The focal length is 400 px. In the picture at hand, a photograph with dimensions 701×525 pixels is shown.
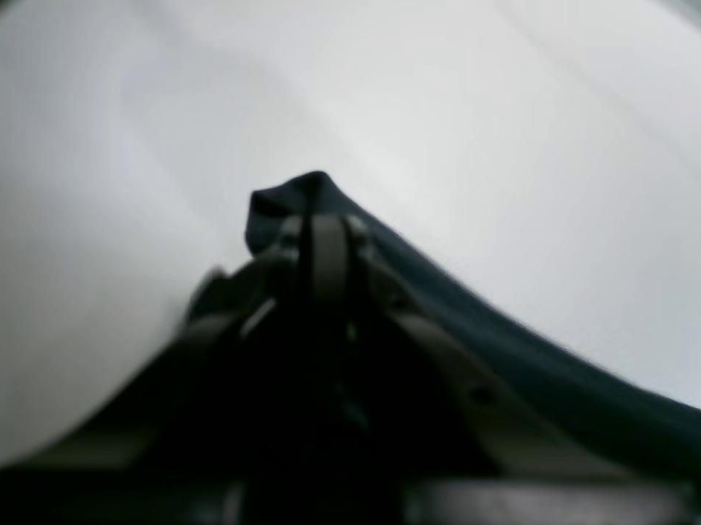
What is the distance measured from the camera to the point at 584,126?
325 mm

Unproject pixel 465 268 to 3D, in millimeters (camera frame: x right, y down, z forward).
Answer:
(65, 4, 235)

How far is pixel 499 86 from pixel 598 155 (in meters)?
0.090

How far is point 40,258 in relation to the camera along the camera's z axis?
168mm

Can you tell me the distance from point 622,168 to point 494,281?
167 millimetres

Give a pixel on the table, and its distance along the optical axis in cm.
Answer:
[59, 183], 18.4 cm

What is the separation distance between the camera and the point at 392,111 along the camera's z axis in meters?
0.272

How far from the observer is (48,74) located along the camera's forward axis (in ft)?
0.680

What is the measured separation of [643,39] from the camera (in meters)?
0.416

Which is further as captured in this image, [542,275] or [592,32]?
[592,32]

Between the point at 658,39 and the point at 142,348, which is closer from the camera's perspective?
the point at 142,348

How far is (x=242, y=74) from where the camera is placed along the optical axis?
248 millimetres

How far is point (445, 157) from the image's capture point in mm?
267

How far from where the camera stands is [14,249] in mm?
166

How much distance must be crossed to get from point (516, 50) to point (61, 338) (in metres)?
0.383

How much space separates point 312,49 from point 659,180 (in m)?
0.279

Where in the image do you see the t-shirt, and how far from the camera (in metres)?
[569,364], 0.222 metres

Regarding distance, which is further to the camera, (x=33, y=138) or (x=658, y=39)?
(x=658, y=39)

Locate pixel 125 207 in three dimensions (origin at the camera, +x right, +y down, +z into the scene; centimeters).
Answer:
(-11.3, -2.8, 19.0)
